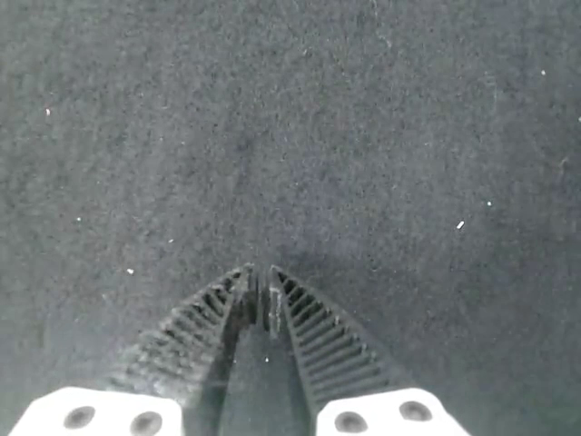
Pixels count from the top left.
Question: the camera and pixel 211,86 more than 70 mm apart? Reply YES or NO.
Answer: YES

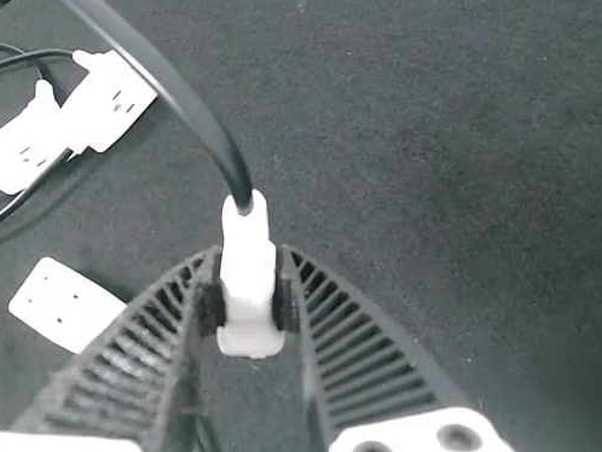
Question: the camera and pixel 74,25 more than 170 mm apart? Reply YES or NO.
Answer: YES

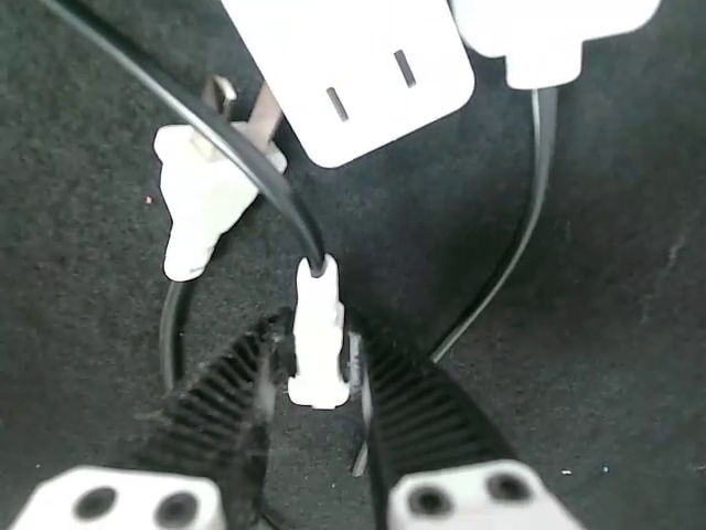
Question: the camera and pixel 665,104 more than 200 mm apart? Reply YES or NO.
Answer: NO

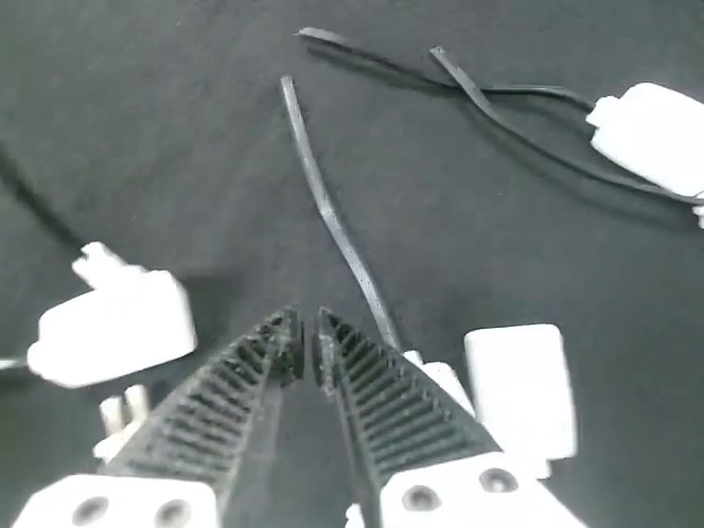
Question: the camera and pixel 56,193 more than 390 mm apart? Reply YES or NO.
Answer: NO

